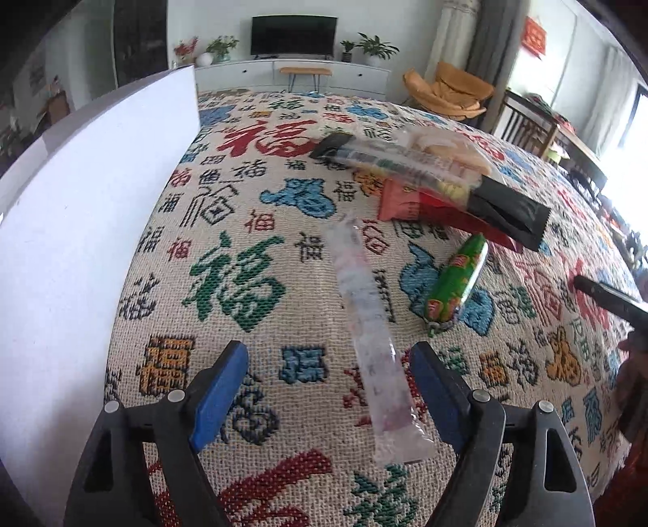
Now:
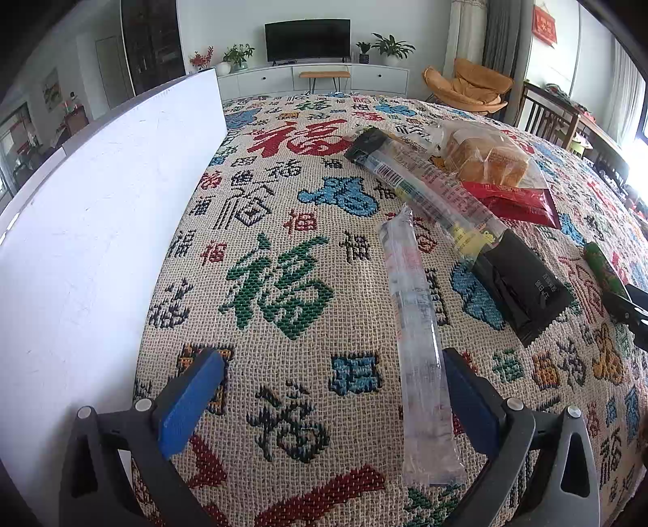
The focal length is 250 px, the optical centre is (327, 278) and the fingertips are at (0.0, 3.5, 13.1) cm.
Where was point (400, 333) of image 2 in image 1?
[354, 328]
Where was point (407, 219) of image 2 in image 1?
[357, 222]
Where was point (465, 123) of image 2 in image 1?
[434, 129]
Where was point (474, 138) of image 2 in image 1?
[437, 144]
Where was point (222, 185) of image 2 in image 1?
[190, 183]
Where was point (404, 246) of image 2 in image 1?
[354, 248]
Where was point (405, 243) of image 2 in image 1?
[354, 246]
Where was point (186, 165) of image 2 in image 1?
[158, 163]
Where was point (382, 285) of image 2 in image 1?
[332, 283]
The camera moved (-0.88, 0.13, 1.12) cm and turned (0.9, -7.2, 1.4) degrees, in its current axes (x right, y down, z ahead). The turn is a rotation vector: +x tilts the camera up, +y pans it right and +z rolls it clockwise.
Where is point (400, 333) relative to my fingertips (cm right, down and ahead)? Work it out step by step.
Same point in image 1: (354, 328)
Lens distortion: too large to triangulate
Estimated depth: about 11.5 cm
Right of the camera: about 3.5 cm
Down from the camera: about 2.6 cm
Offset = (right, down, depth) - fingertips = (3.5, 2.6, 11.5) - (0.0, 3.5, 13.1) = (3.5, -0.9, -1.6) cm
Would closing now pinch that exact spot? maybe
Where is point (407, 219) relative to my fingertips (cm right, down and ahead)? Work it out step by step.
Same point in image 1: (357, 222)
Lens distortion: too large to triangulate
Estimated depth: about 14.7 cm
Right of the camera: about 5.0 cm
Down from the camera: about -3.7 cm
Offset = (right, down, depth) - fingertips = (5.0, -3.7, 14.7) - (0.0, 3.5, 13.1) = (5.0, -7.2, 1.6) cm
Would closing now pinch that exact spot? no
